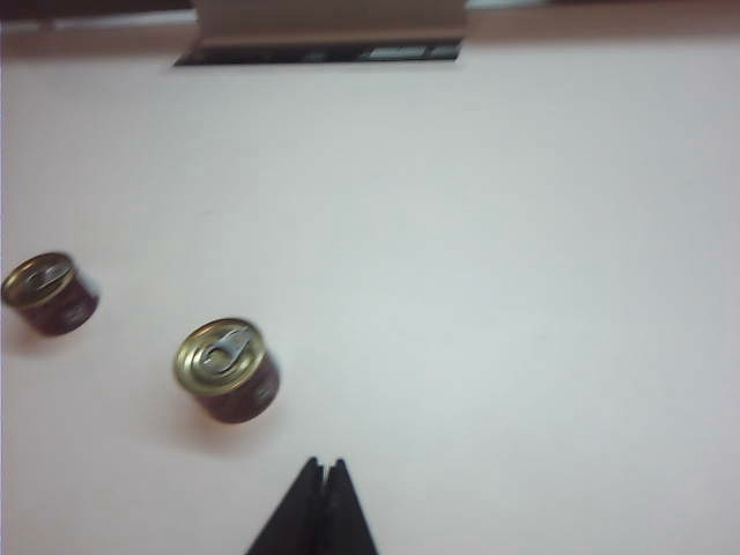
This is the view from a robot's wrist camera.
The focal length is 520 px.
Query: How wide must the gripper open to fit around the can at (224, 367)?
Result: My estimate is 6.4 cm.
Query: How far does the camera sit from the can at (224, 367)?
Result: About 30.5 cm.
